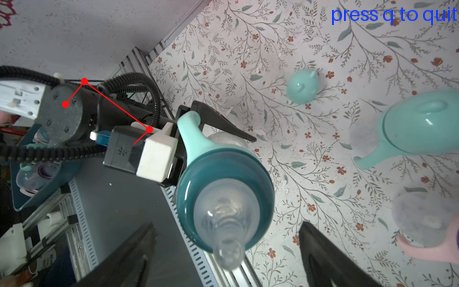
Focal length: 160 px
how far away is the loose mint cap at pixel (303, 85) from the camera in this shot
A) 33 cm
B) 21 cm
A
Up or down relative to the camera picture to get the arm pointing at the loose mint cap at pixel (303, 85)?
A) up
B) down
A
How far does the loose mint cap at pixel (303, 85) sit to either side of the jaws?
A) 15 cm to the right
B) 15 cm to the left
A
